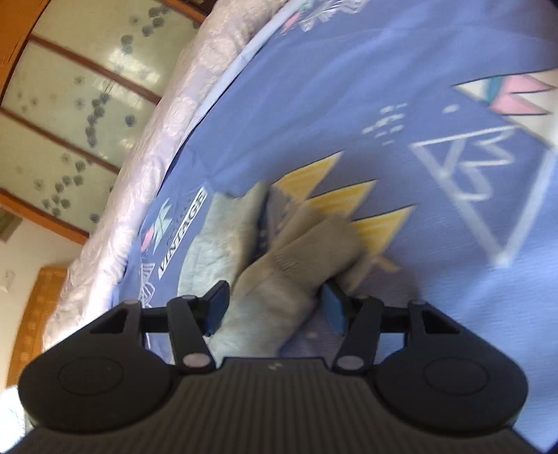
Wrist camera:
point <63, 326> farther than point <322, 205> by: 25 inches.
point <213, 110> farther than point <372, 389> by: 21 inches.
point <236, 87> farther than point <281, 330> by: 15 inches.
